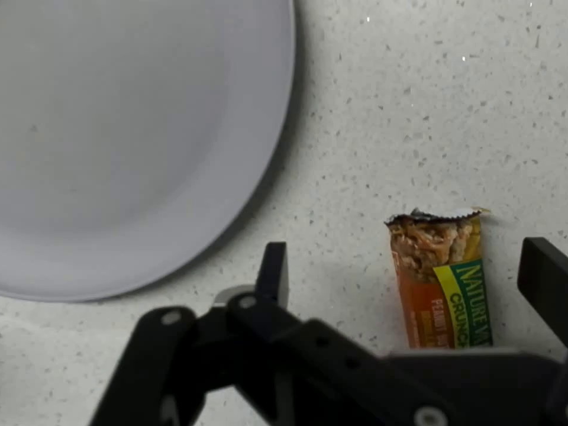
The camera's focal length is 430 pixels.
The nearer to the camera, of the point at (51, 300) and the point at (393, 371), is the point at (393, 371).
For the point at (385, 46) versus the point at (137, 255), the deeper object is the point at (137, 255).
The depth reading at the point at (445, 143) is 211 millimetres.
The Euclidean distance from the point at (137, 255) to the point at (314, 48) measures 143 millimetres.
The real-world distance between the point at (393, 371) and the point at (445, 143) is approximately 159 millimetres.
